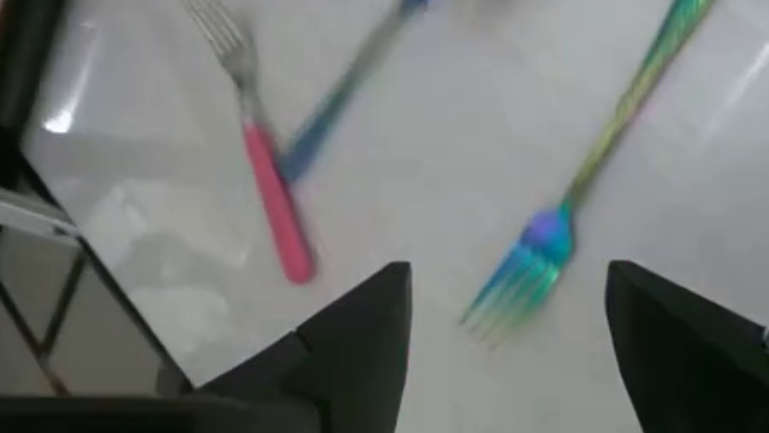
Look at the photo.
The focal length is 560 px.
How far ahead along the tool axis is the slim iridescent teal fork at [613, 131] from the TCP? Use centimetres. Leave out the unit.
13.3
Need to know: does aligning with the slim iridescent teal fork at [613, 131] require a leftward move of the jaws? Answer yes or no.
no
